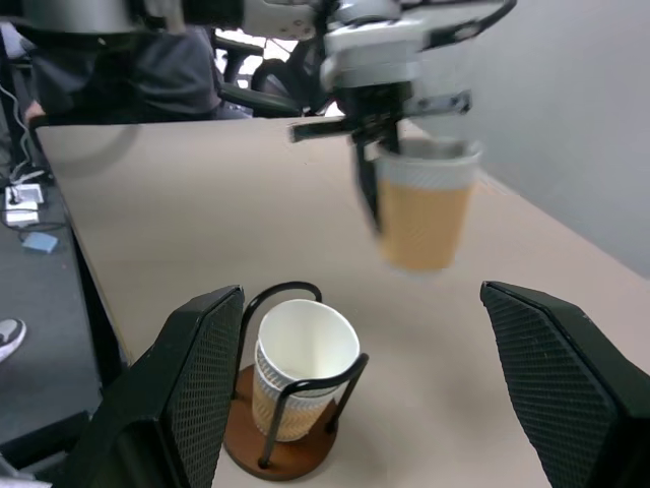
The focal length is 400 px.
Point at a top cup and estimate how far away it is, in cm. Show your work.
Position in the image: (308, 341)
Opposite edges: (260, 349), (352, 329)
Apparent size = sqrt((352 - 260)^2 + (349 - 329)^2) = 94 px
Real size: about 6.7 cm
Depth = focal length * real size / apparent size = 400 * 6.7 / 94 = 28.5 cm
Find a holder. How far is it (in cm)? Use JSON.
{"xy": [269, 460], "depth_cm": 30.2}
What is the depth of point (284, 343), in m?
0.30
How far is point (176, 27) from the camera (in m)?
0.30
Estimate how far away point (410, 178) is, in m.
0.25
